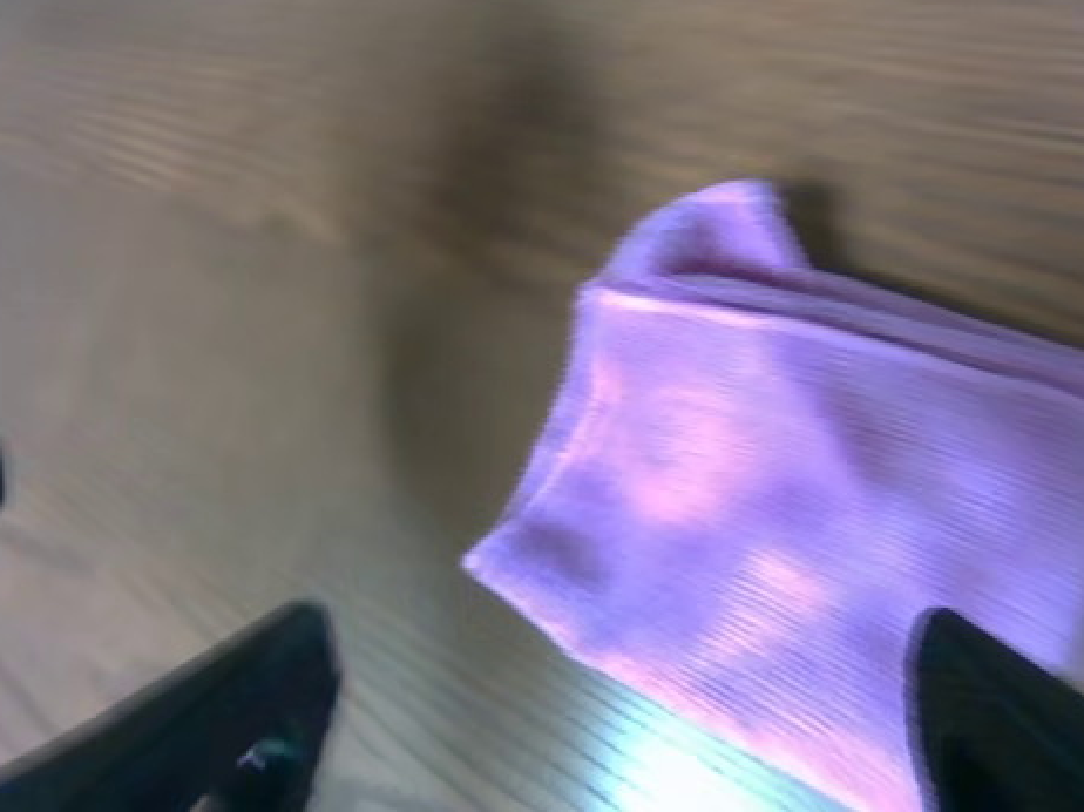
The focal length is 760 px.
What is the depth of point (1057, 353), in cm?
20.9
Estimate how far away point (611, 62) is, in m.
0.305
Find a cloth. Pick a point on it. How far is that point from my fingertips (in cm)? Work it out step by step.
Where the fingertips would meet: pixel (613, 665), depth ≈ 9.5 cm
Cloth: pixel (834, 461), depth ≈ 19.6 cm
Forward = object depth − fingertip depth = 19.6 − 9.5 = 10.1 cm
Right of the fingertips ≈ 5.7 cm
Down from the fingertips ≈ -1.5 cm
Straight-line distance = √(forward² + right² + down²) = √(10.1² + 5.7² + (-1.5)²) = 11.7 cm
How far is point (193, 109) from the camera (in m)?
0.406
